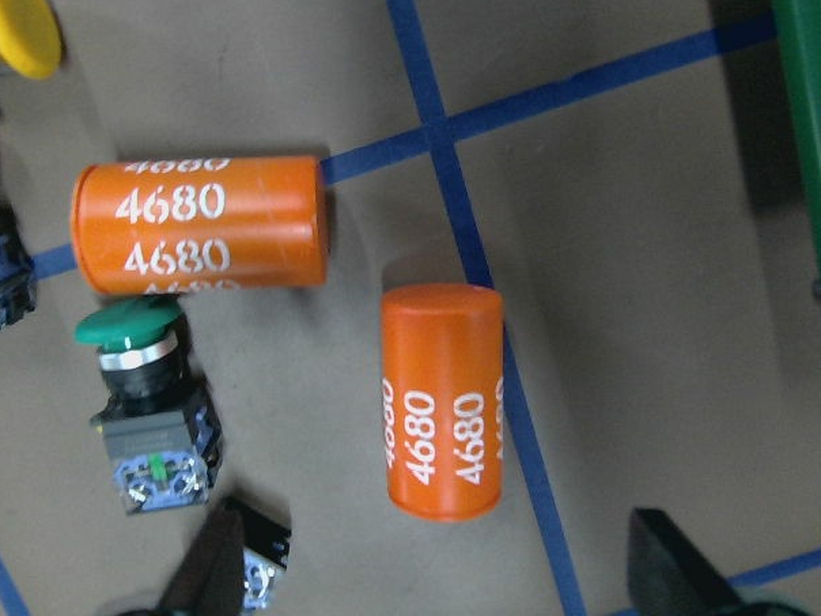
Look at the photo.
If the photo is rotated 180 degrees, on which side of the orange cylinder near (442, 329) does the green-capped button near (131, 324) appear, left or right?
right
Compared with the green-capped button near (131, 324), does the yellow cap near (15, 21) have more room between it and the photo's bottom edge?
yes
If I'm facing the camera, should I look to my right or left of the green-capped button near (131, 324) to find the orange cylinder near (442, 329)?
left
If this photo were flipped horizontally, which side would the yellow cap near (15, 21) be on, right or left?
right
